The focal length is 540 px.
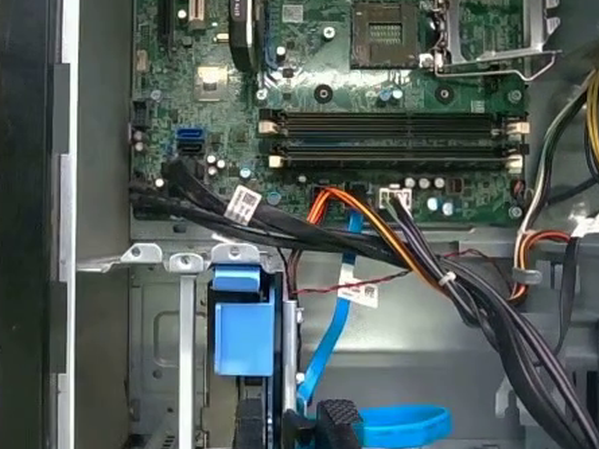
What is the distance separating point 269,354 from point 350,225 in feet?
0.39

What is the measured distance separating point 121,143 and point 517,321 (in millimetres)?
232

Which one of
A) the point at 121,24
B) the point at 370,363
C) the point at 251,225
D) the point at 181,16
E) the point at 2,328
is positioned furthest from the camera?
the point at 370,363

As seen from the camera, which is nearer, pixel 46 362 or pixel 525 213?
pixel 46 362

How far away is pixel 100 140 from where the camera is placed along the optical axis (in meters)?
0.25

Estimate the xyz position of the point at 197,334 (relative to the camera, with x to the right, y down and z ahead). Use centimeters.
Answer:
(-3.9, 4.2, 20.3)

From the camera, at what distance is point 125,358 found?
13.09 inches

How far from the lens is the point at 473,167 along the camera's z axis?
0.34 metres

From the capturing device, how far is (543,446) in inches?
12.74

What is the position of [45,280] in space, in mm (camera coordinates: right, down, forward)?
(-86, 19, 174)

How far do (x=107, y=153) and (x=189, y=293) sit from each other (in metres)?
0.11

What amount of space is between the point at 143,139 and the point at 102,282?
0.314ft

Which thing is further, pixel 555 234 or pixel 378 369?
pixel 378 369

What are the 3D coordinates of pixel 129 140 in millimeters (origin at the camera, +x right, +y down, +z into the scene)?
(-104, -51, 319)

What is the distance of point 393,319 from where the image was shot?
355 mm

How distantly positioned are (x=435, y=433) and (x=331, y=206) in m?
0.15

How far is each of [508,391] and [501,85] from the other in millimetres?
182

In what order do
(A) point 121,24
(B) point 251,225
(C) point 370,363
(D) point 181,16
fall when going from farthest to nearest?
(C) point 370,363, (D) point 181,16, (A) point 121,24, (B) point 251,225

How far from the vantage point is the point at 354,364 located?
353 millimetres

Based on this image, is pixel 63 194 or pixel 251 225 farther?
pixel 251 225

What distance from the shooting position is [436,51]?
336 millimetres

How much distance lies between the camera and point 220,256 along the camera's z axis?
0.629ft

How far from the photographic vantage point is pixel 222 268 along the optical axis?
0.19 m
